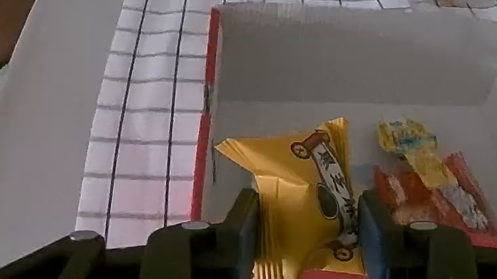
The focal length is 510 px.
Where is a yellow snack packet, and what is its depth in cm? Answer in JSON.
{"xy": [300, 172], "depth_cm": 14.4}
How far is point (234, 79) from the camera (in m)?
0.463
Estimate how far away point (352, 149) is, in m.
0.454
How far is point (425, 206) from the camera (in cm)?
38.0
